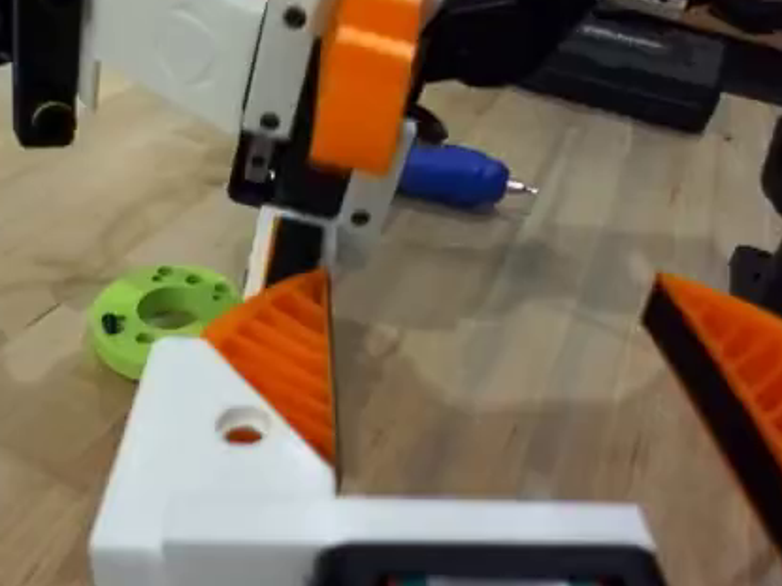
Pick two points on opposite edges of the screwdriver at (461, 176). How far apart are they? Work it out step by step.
Real size ≈ 4.7 cm
Opposite edges: (456, 205), (468, 148)
Size in pixels = √((468 - 456)² + (205 - 148)²) = 58 px
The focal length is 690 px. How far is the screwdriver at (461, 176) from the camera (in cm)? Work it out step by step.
Distance = focal length × real size / size in pixels = 690 × 4.7 / 58 = 55.9 cm
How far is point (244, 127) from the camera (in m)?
0.271
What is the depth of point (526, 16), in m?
0.301
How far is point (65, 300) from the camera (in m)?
0.428
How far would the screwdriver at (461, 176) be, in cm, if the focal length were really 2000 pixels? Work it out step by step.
Distance = focal length × real size / size in pixels = 2000 × 4.7 / 58 = 162.1 cm
